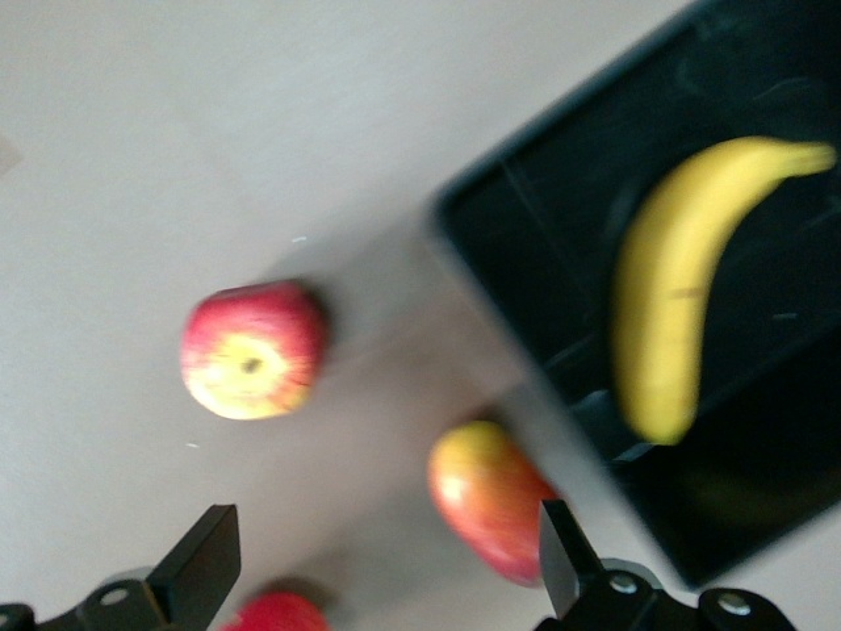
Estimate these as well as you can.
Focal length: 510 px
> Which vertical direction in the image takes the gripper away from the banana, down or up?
down
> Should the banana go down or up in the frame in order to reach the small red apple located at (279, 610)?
down
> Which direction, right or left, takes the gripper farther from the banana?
left
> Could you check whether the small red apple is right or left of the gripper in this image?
left
